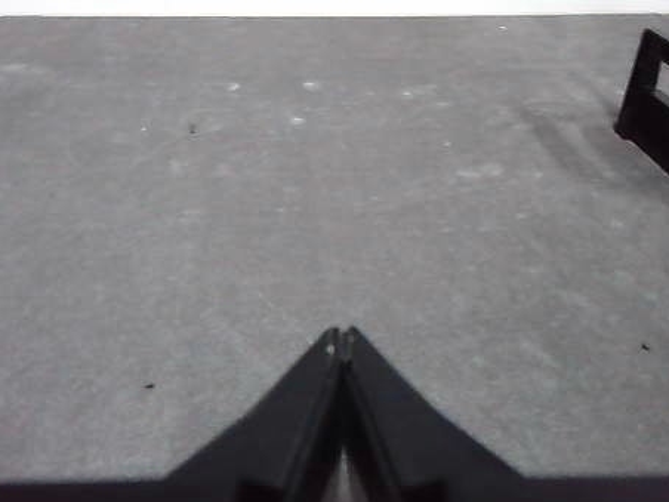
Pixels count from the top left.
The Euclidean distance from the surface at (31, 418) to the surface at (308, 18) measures 53.1 centimeters.
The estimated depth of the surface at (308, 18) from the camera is 68.9 centimeters.
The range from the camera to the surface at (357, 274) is 34.1 centimeters.
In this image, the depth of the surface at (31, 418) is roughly 26.5 centimeters.
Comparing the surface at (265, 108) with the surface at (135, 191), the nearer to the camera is the surface at (135, 191).
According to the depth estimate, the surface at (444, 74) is 57.3 centimeters from the camera.
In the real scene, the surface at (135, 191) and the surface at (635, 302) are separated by 28.1 centimeters, point to point.
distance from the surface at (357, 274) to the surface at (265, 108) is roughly 21.1 centimeters
